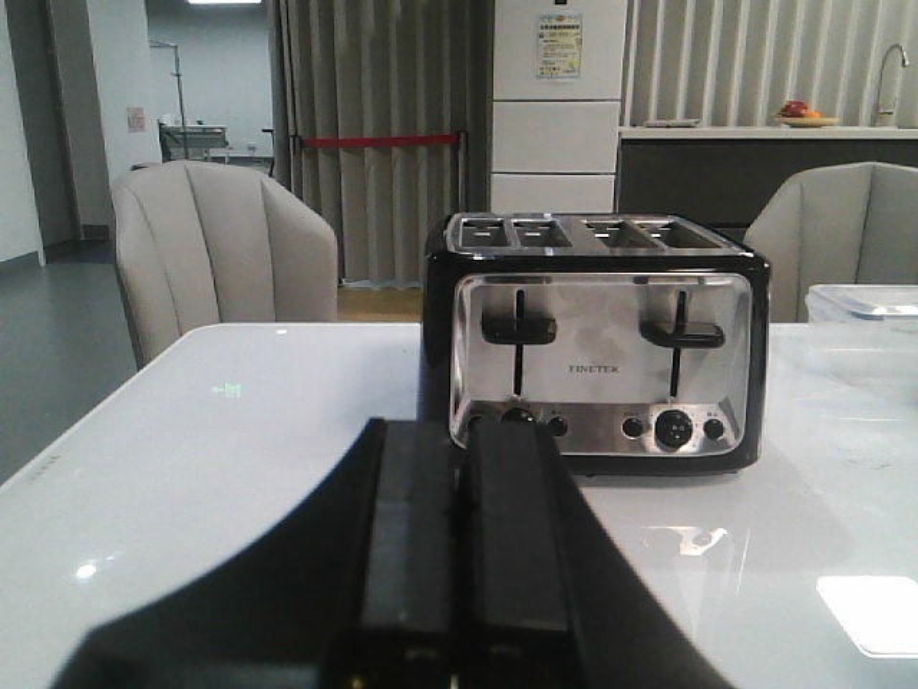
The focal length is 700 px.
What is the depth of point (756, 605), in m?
0.406
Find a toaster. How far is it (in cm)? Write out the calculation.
Position in the image: (613, 330)
Opposite edges: (422, 336), (765, 349)
Apparent size = √((765 − 422)² + (349 − 336)²) = 343 px
Real size ≈ 24.9 cm
Distance from the camera = focal length × real size / apparent size = 700 × 24.9 / 343 = 50.8 cm
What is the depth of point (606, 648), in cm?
6.9
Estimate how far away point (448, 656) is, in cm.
7.1
